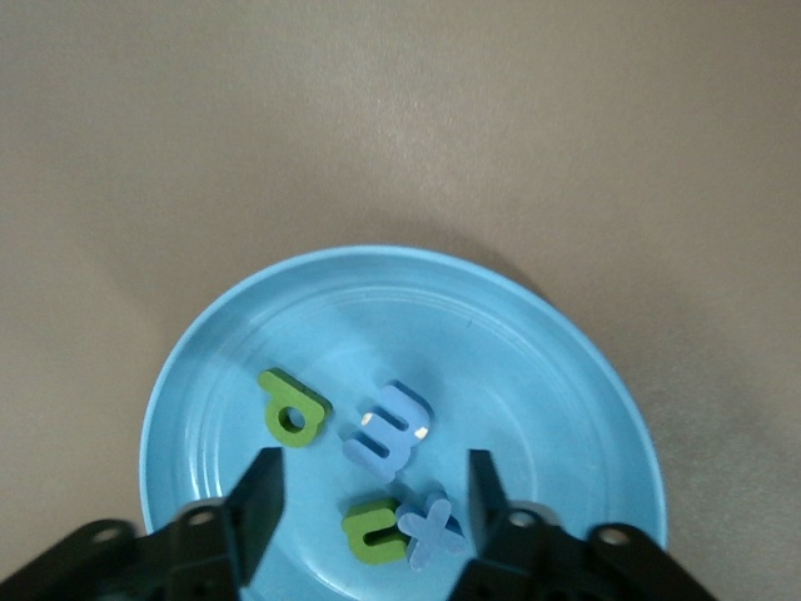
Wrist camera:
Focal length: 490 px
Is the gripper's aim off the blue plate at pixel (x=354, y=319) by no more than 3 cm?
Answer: Nope.
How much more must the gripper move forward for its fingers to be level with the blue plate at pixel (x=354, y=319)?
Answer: ~1.2 in.
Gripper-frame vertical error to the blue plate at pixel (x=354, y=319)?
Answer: Up by 2.1 in.
